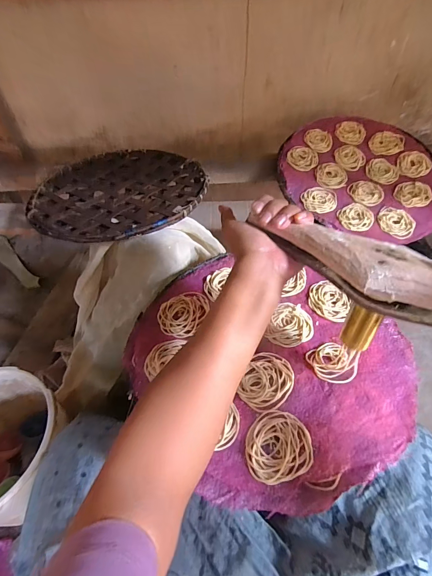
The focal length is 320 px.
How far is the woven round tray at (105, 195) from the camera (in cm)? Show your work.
Edges: (27, 220), (204, 172)
Real size ≈ 36.6 cm
Apparent size = √((204 - 27)² + (220 - 172)²) = 183 px
Distance = focal length × real size / apparent size = 320 × 36.6 / 183 = 64.0 cm
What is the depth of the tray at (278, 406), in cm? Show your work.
Edges: (129, 380), (417, 380)
Real size ≈ 37.8 cm
Apparent size = 417 - 129 = 288 px
Distance = focal length × real size / apparent size = 320 × 37.8 / 288 = 42.0 cm
